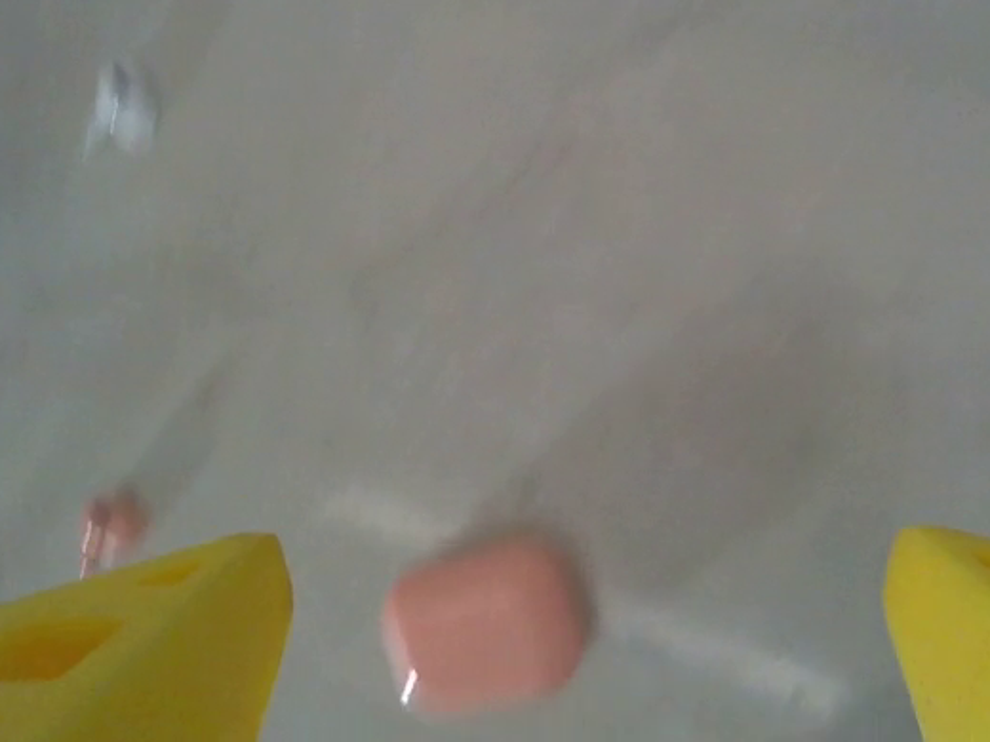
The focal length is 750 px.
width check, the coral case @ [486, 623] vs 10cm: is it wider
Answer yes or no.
No.
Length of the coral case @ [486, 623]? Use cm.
6.6cm.
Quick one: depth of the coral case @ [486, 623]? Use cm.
22.8cm.
